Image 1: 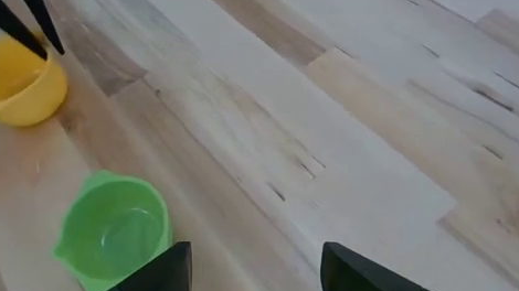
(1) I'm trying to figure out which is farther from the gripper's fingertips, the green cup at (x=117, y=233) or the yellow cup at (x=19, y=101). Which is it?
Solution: yellow cup
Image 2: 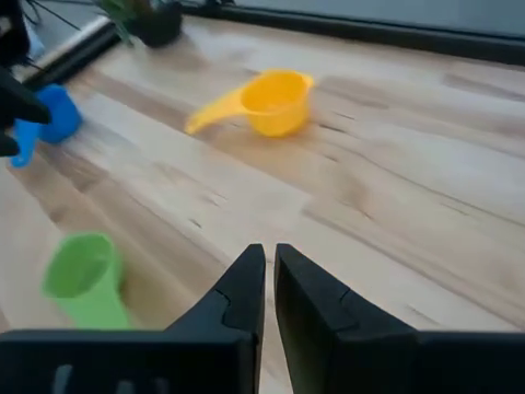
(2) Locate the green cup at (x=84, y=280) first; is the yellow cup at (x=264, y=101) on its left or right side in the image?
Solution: right
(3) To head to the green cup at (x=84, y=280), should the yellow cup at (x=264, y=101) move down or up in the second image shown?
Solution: down
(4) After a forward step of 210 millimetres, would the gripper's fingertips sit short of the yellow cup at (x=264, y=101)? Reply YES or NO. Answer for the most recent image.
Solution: YES
